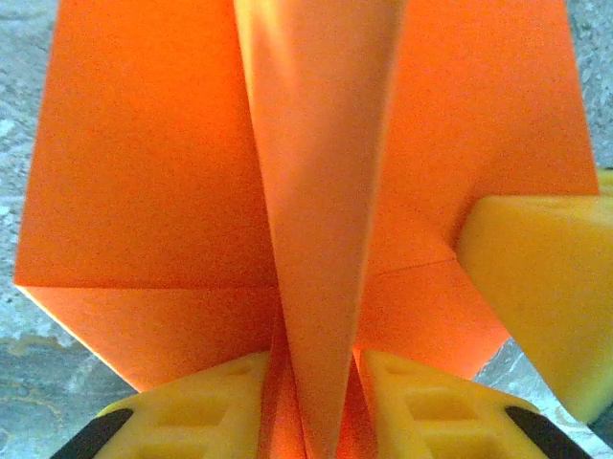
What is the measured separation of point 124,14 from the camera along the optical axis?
2.62 inches

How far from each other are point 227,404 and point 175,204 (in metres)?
0.038

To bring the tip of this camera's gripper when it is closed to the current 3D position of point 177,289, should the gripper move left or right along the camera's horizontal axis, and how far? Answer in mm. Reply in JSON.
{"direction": "left", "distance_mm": 27}

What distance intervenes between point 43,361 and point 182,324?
0.106 feet

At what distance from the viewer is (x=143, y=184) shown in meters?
0.070

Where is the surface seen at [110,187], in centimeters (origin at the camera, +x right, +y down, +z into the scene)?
(-3.7, -0.8, 6.9)

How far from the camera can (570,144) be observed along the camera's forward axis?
0.080 meters

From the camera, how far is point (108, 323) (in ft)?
0.238

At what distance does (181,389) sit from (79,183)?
0.140 feet

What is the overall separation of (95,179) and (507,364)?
153mm

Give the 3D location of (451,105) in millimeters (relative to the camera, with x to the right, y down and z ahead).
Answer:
(28, -24, 73)

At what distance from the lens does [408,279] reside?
0.080 m

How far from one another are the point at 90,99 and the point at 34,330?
4.8 cm

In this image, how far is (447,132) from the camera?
0.244 ft

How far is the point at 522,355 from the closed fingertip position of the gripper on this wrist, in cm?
10.0

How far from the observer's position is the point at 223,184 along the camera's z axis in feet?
0.238

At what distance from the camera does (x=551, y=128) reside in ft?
0.257

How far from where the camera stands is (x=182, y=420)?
2.70 inches

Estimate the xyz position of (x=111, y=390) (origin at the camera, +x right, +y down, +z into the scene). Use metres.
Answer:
(-0.047, 0.038, 0.087)

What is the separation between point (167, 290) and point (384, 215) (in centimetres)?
4.5

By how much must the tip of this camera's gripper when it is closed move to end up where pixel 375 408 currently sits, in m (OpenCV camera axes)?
(0.011, -0.002, -0.023)

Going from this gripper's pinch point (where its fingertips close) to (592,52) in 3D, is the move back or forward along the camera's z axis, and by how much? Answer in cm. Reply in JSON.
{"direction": "forward", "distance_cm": 2.2}
